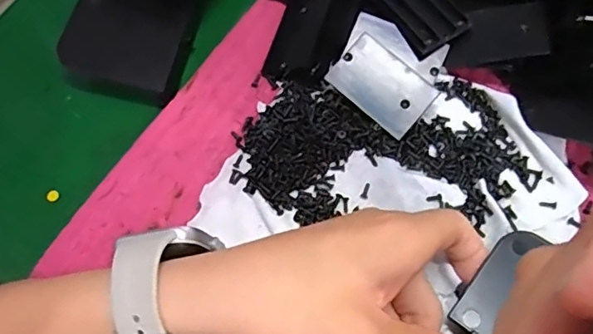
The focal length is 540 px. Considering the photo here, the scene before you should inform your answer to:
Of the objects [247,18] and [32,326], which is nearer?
[32,326]

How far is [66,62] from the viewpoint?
333 mm

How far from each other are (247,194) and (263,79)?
0.075 metres

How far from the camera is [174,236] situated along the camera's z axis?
0.221 meters

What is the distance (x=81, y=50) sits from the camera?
33.8 centimetres

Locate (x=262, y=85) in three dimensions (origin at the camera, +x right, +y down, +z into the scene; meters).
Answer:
(-0.020, -0.049, 0.325)

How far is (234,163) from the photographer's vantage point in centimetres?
30.3

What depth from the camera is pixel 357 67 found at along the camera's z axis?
30.3 centimetres

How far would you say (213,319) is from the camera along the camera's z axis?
0.646 ft

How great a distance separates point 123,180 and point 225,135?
0.208 ft

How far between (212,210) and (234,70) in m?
0.093

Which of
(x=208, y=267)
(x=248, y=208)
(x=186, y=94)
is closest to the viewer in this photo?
(x=208, y=267)

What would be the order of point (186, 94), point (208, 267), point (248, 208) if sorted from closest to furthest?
point (208, 267), point (248, 208), point (186, 94)

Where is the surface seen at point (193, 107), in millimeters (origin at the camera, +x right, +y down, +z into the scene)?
(-62, -36, 323)

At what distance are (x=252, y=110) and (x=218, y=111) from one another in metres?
0.021

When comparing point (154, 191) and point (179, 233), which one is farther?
point (154, 191)

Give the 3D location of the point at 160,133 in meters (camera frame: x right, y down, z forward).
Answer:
(-0.080, -0.020, 0.316)

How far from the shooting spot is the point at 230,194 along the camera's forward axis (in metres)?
0.295

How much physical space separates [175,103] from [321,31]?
98 millimetres

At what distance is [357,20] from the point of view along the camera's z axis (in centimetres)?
31.3

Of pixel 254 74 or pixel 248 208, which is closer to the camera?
pixel 248 208

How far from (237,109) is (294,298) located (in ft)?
0.501

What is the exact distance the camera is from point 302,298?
7.80 inches
